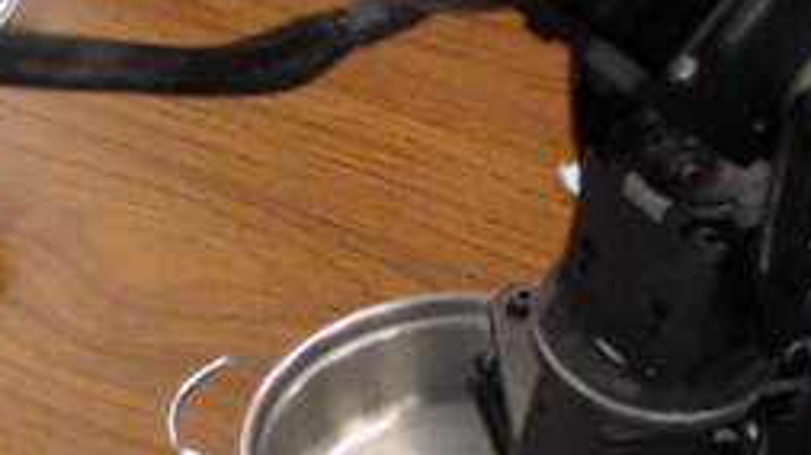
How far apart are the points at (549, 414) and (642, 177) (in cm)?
6.3
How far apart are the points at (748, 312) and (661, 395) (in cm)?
2.2
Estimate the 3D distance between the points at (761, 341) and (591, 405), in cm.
2.9
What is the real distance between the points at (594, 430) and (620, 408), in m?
0.012
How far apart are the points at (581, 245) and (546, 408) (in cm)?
4.3
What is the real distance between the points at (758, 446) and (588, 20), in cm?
11.5
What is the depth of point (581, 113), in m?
0.296
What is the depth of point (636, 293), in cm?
29.4
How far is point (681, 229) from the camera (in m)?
0.279
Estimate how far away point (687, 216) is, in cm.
28.0
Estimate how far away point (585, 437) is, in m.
0.316
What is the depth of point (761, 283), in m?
0.275
